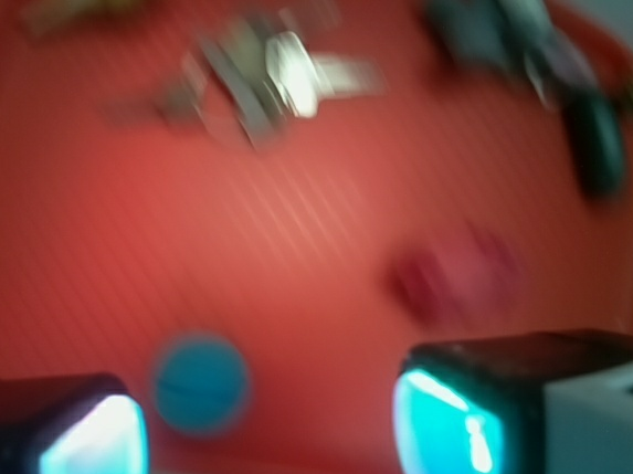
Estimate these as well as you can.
- estimated width of the blue ball at pixel (199,383): 4.5 cm.
